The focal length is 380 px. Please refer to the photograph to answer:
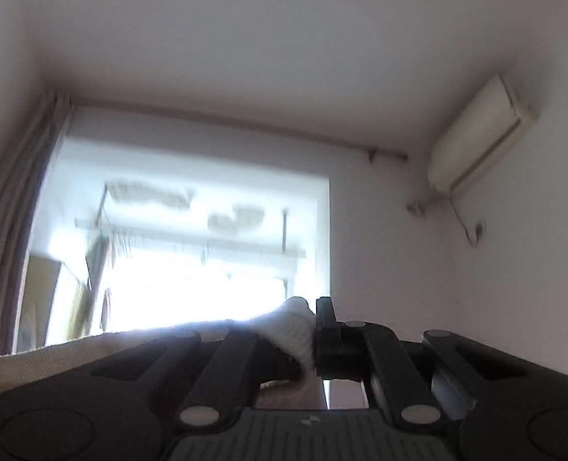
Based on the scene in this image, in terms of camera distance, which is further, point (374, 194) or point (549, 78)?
point (374, 194)

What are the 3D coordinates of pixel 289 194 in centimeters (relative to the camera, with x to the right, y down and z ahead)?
(3.3, -23.1, 242.9)

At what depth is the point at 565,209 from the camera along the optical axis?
51.82 inches

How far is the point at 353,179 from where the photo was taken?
228.2cm

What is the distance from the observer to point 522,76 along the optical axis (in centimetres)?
160.2

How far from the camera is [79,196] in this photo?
9.729 ft

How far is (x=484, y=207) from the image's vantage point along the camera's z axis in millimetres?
1895

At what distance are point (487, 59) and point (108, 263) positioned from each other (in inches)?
110.60

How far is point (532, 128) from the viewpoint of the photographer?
1.548 meters

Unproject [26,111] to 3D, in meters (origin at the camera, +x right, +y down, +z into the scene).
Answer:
(-1.528, -0.670, 1.787)

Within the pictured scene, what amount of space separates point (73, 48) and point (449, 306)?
256.4 centimetres

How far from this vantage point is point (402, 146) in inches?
92.79

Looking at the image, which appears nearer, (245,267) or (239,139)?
(239,139)

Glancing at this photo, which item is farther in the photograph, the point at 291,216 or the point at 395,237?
the point at 291,216

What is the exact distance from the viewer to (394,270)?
6.767 feet

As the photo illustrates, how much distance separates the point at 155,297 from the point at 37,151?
1963 mm

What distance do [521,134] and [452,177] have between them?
0.530 metres
